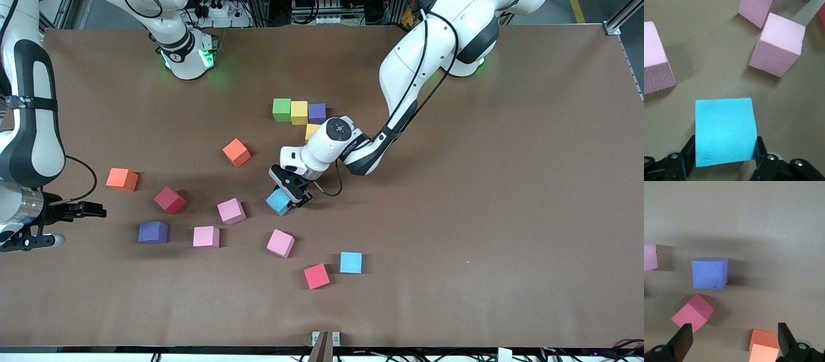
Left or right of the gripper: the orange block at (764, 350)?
right

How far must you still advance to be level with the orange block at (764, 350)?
approx. 0.149 m

